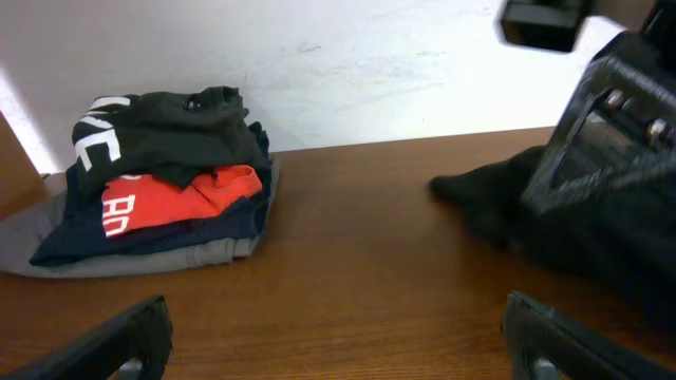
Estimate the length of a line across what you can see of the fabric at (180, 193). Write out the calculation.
True size ≈ 15.8 cm
Opposite edges: (104, 209), (257, 178)
Size in the image = √((257 − 104)² + (209 − 178)²) = 156 px
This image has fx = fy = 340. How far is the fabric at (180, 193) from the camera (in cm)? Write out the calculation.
Distance from the camera = focal length × true size ÷ size in the image = 340 × 15.8 ÷ 156 = 34.4 cm
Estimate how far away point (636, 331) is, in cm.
26.1
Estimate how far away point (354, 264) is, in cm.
35.5
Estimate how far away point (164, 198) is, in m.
0.365
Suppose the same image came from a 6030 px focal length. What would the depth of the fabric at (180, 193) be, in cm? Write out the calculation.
Distance from the camera = focal length × true size ÷ size in the image = 6030 × 15.8 ÷ 156 = 610.7 cm
